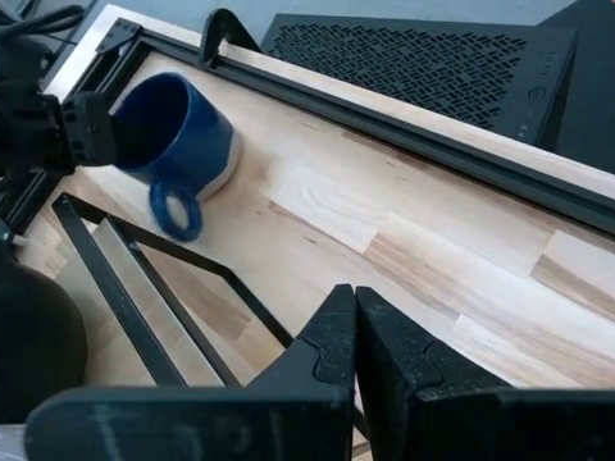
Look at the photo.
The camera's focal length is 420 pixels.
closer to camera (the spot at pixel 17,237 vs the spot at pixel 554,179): the spot at pixel 554,179
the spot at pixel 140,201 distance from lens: 19.2 in
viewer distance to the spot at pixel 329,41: 32.4 in
